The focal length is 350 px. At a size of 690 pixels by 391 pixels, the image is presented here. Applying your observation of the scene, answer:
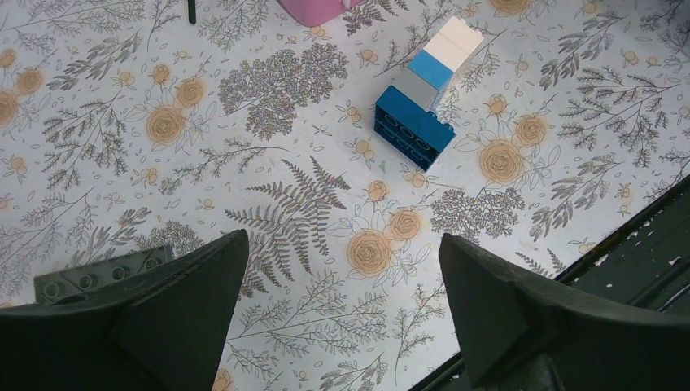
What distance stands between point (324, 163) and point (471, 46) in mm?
158

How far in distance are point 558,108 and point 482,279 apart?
29.1 centimetres

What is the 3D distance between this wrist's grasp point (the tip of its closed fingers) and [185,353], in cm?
7.2

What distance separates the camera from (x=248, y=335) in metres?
0.313

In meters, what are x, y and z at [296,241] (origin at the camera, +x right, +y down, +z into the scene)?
(-0.046, 0.039, 0.322)

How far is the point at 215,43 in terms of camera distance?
358 millimetres

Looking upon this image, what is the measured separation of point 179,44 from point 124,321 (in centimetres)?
36.8

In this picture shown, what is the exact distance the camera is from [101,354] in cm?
6.3

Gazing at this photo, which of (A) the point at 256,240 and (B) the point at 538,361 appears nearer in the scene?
(B) the point at 538,361

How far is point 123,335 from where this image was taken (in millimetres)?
69

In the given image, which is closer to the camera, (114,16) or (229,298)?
(229,298)

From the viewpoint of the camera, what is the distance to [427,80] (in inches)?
10.63

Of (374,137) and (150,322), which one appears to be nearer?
(150,322)

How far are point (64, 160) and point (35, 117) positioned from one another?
2.35 inches

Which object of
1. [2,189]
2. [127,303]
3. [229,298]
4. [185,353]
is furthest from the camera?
[2,189]

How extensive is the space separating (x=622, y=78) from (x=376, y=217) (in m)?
0.267

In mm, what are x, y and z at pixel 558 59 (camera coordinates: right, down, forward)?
(203, -133, 332)

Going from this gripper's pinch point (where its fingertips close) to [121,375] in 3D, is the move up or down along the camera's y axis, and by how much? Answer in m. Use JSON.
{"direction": "down", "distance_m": 0.017}

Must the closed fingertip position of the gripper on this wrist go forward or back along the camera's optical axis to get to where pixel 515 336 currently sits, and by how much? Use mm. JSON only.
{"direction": "back", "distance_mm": 65}

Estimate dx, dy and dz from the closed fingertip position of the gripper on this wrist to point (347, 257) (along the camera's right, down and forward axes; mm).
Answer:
(3, 33, 168)

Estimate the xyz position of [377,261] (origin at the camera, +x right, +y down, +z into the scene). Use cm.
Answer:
(2.7, 5.5, 31.5)

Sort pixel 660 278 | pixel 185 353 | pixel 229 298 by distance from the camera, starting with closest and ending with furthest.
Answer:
pixel 185 353 < pixel 229 298 < pixel 660 278

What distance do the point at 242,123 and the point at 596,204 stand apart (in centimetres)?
33.7

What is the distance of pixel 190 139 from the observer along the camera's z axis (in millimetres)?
344

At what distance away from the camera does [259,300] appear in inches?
12.47

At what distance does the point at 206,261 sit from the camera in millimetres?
110

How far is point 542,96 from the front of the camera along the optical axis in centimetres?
32.8
